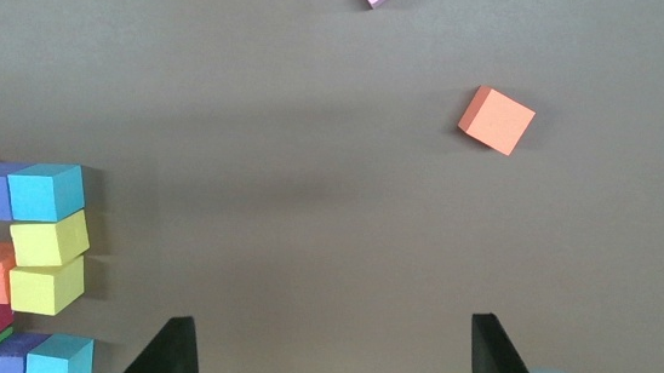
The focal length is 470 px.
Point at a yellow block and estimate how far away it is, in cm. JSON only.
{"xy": [41, 245], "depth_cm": 60.7}
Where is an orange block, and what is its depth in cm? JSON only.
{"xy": [493, 119], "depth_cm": 54.0}
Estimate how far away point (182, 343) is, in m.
0.139
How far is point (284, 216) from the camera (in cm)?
64.5
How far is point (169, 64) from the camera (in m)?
0.609
